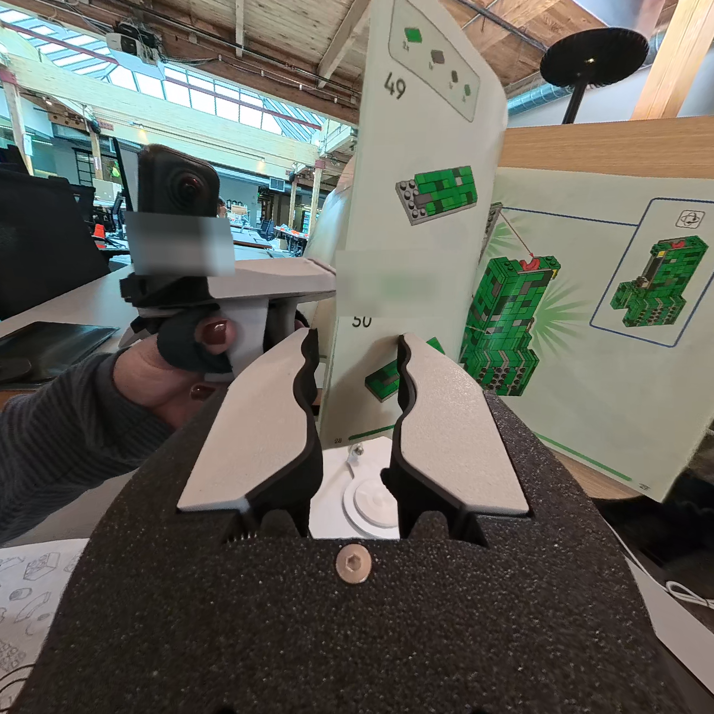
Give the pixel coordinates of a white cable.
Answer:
[688,595]

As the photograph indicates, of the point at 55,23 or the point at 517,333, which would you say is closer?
the point at 517,333

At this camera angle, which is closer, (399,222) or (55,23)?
(399,222)

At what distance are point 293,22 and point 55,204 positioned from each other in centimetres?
514.6

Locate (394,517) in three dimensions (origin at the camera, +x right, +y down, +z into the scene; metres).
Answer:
(0.039, 0.170, 0.316)

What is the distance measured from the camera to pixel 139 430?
0.184 metres

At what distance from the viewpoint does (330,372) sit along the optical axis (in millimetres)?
120

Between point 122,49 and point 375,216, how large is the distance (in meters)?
5.996

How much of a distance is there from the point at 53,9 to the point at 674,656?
24.365 ft

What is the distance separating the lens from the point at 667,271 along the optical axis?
17.4 cm

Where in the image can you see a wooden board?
[618, 147]

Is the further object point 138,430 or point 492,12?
point 492,12

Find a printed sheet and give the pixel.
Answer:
(31, 579)

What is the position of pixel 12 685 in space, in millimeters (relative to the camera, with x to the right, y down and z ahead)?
(-201, 192, 175)

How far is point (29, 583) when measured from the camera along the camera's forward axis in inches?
8.66

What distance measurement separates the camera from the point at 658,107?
6.082ft

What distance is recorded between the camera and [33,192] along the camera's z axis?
0.680 meters

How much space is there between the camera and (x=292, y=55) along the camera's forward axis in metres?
4.701

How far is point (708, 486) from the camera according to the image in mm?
1264

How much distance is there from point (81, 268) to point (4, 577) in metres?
0.804
